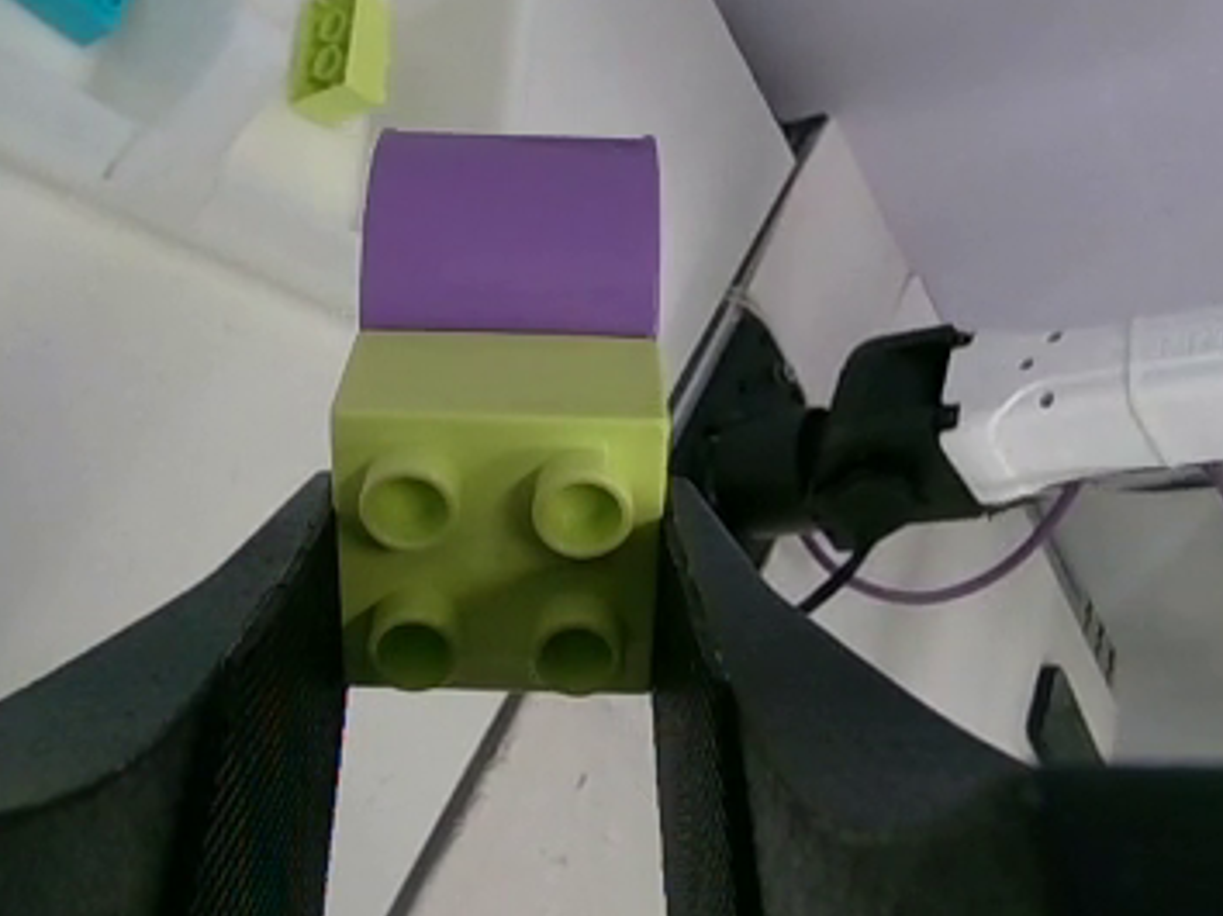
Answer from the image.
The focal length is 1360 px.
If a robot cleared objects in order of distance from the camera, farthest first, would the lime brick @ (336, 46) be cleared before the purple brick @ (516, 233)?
yes
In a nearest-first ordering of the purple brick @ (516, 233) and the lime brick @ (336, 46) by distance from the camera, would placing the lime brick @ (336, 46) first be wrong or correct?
wrong
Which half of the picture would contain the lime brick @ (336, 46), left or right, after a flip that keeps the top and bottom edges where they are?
right
